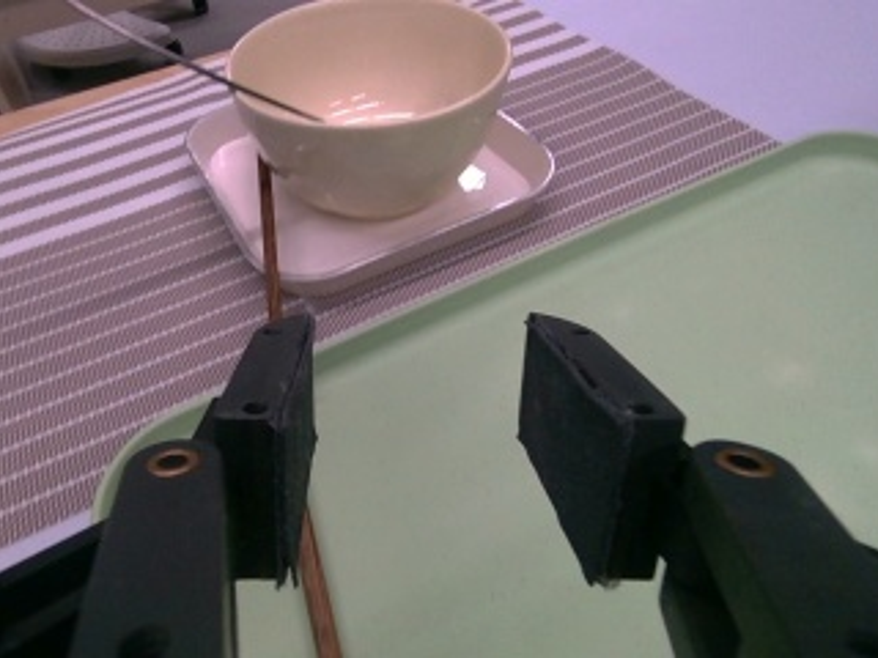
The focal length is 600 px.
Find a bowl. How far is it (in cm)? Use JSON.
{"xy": [390, 67], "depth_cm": 30.0}
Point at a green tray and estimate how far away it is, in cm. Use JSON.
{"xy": [755, 283], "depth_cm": 23.9}
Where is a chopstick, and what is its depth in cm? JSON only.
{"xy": [322, 623], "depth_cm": 16.6}
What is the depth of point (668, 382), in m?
0.212
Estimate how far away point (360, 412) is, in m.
0.212
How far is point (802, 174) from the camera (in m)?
0.281
